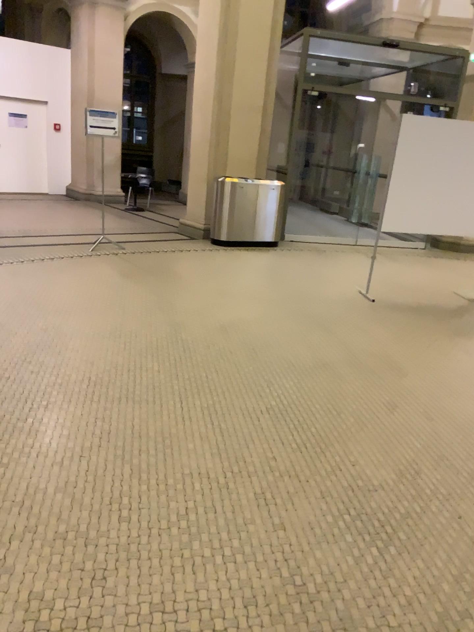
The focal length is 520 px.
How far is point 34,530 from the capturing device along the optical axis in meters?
2.00

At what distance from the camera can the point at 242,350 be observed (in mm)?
3963

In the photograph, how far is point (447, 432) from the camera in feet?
10.0

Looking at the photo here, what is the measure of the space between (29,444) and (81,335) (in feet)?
4.87

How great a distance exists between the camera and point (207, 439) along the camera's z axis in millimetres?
2742

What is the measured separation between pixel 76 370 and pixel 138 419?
735 millimetres

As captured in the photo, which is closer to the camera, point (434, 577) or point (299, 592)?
point (299, 592)

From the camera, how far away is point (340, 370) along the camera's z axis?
3.77 meters

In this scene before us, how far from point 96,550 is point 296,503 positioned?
2.86ft

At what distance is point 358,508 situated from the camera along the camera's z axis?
2.33 meters

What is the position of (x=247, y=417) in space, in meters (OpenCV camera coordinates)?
(0.06, 0.62, 3.01)

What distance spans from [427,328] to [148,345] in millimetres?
2641

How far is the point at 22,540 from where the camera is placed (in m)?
1.95

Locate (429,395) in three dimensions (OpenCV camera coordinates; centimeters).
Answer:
(131, 58, 353)

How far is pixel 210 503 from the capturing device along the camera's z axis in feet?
7.39

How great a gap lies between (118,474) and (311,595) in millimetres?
1006

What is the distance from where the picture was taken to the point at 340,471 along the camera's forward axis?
2.58 metres

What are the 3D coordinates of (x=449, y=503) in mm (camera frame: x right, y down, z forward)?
(994, 907, 2428)

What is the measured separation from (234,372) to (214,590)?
6.05 ft
